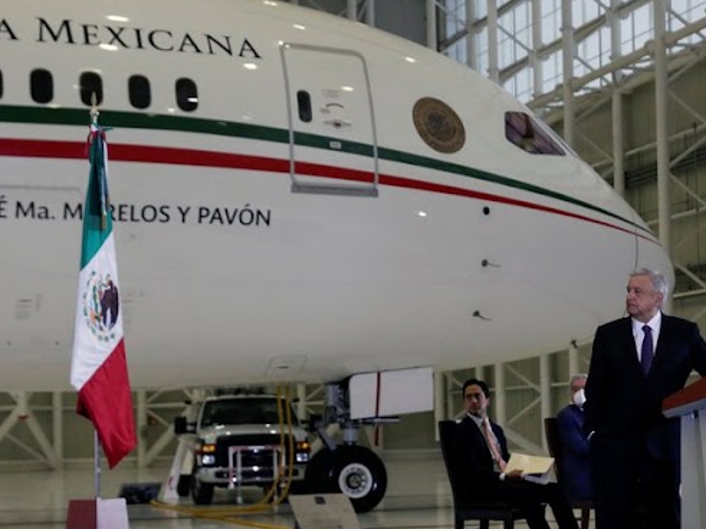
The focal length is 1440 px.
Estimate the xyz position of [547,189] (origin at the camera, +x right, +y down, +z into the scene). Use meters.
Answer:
(1.63, -0.63, 12.11)

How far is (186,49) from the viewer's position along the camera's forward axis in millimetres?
10995

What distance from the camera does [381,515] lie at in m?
14.0

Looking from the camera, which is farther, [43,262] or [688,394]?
[43,262]

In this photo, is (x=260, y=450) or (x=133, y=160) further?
(x=260, y=450)

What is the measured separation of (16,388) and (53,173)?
2758mm

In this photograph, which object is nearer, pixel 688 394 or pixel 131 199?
pixel 688 394

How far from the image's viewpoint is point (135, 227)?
10431 millimetres

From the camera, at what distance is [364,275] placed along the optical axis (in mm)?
11400

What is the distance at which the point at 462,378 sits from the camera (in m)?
30.7

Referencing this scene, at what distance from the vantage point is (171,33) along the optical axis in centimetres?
1103

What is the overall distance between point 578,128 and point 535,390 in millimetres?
5050

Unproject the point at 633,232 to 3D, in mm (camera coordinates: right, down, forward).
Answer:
(2463, -284, 12660)

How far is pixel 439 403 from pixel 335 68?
63.2ft

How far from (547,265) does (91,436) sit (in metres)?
20.8

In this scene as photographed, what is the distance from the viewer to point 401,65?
39.6ft

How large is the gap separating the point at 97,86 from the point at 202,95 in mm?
804

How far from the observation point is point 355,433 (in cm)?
1336

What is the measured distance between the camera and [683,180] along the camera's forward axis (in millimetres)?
22631

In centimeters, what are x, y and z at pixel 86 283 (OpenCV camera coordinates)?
(-113, 8, 610)

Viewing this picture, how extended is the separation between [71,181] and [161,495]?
27.3ft

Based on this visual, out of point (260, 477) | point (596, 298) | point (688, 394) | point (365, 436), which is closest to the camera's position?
point (688, 394)

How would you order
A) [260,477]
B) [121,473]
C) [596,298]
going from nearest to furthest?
[596,298], [260,477], [121,473]
